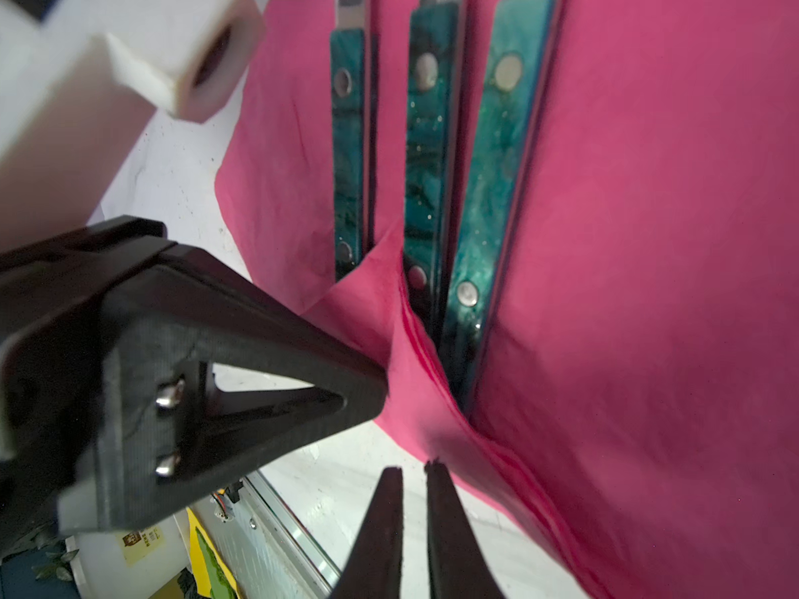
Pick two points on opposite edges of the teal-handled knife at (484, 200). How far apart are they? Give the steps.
Real span ~ 1.2 cm
Edges: (464, 196), (518, 207)
Apparent span = sqrt((518 - 464)**2 + (207 - 196)**2) = 55 px
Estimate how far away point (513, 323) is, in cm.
8.7
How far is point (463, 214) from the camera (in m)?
0.08
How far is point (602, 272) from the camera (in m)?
0.07
